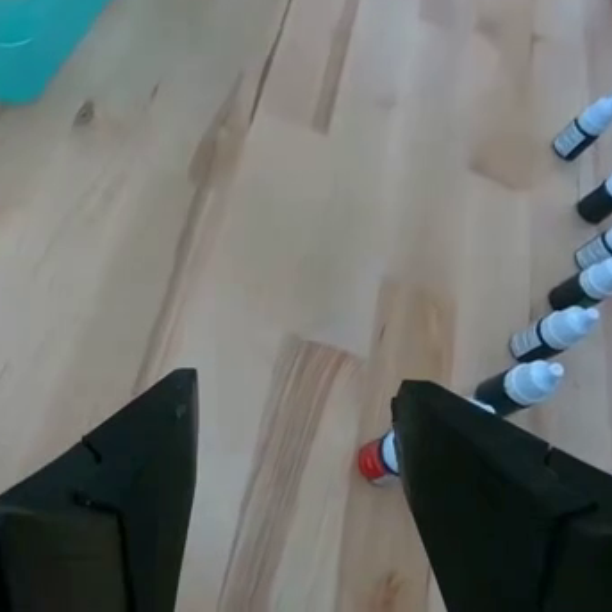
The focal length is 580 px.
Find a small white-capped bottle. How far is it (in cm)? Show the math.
Location: (568, 325)
Opposite edges: (516, 356), (596, 310)
Size in the image = sqrt((596 - 516)**2 + (356 - 310)**2) = 92 px
Physical size ~ 4.4 cm
Depth = focal length * physical size / size in the image = 580 * 4.4 / 92 = 27.7 cm
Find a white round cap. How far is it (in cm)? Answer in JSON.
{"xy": [532, 380], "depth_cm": 24.7}
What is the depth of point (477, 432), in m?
0.08
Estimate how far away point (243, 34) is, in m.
0.35
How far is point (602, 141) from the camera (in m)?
0.39
